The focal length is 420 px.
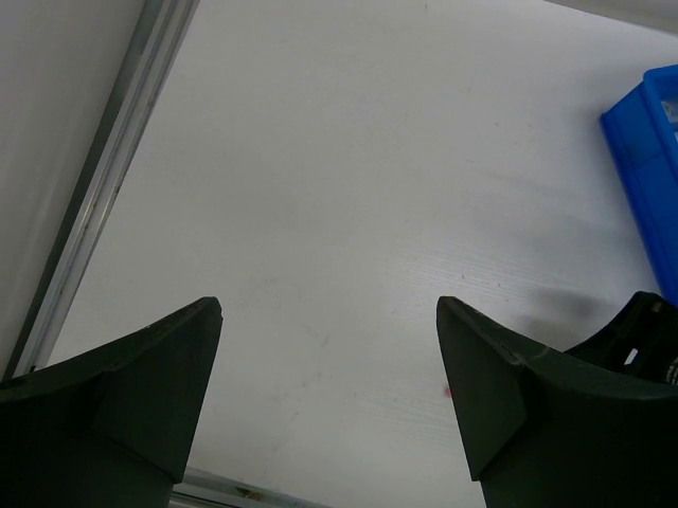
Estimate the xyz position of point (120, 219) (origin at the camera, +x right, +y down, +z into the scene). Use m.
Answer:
(-0.257, -0.047, 0.477)

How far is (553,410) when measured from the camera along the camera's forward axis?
6.7 centimetres

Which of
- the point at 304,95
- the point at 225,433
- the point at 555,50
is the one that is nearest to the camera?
the point at 225,433

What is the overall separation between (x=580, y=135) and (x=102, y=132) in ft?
2.014

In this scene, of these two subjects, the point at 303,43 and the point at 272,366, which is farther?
the point at 303,43

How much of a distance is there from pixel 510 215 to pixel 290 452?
37.1 cm

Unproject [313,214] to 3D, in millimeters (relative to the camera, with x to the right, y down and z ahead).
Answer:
(-34, -54, 489)

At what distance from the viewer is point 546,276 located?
1.605ft

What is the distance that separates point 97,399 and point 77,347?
445 mm

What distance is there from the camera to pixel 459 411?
0.123 m

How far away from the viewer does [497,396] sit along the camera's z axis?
0.092m

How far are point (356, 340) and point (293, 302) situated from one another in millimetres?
82

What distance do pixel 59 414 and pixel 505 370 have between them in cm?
8.2

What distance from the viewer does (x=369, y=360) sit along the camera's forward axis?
0.457 meters

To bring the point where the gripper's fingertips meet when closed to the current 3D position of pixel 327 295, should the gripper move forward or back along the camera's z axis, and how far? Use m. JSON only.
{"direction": "forward", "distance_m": 0.320}

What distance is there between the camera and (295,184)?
49.6 centimetres

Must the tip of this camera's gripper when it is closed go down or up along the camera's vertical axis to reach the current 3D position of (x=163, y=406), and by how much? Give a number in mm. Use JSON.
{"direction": "down", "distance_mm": 21}

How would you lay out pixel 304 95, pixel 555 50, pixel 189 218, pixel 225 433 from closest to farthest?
pixel 225 433 < pixel 189 218 < pixel 304 95 < pixel 555 50

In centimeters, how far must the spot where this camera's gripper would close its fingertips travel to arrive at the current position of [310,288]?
32.3

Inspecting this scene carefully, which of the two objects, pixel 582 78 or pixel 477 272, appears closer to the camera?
pixel 477 272

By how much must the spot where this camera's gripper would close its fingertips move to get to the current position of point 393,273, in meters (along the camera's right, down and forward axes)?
(0.065, 0.000, 0.330)

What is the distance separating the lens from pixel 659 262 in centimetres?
48.5

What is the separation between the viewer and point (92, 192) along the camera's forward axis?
1.623 ft

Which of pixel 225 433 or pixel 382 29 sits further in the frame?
pixel 382 29

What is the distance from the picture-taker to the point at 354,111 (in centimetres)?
52.1

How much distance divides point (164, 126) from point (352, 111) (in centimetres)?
23.2

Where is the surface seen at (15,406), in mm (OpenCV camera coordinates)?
(-46, 21, 58)
